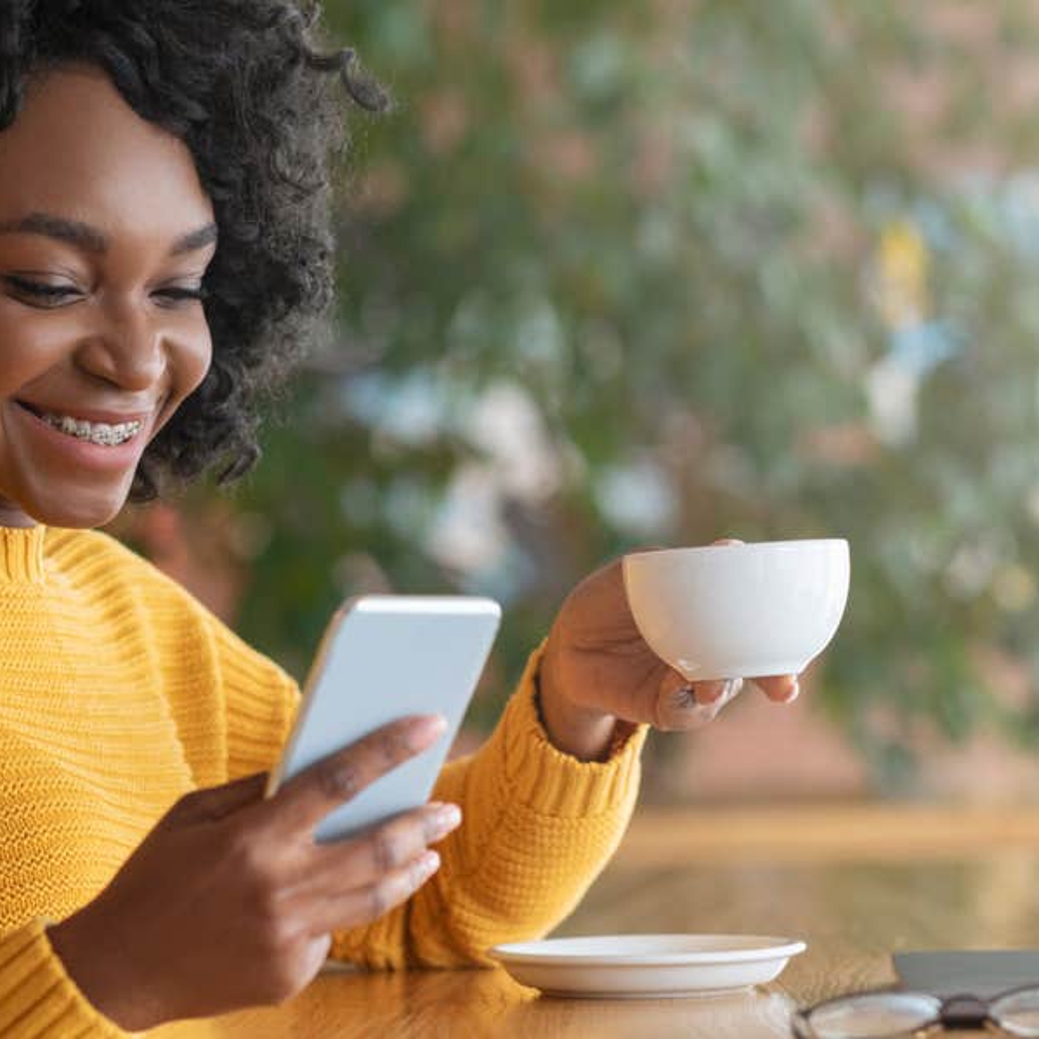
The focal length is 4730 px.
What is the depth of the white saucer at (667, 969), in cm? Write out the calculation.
Edges: (488, 953), (801, 953)
True size ≈ 14.3 cm
Size in the image = 801 - 488 = 313 px
Depth = focal length * true size / size in the image = 4730 * 14.3 / 313 = 216.1 cm
